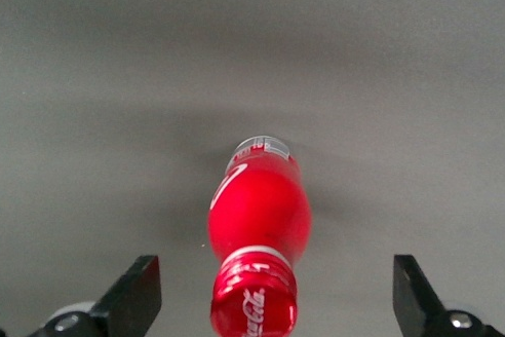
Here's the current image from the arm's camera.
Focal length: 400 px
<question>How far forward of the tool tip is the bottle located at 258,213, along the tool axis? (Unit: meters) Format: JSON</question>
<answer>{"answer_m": 0.018}</answer>
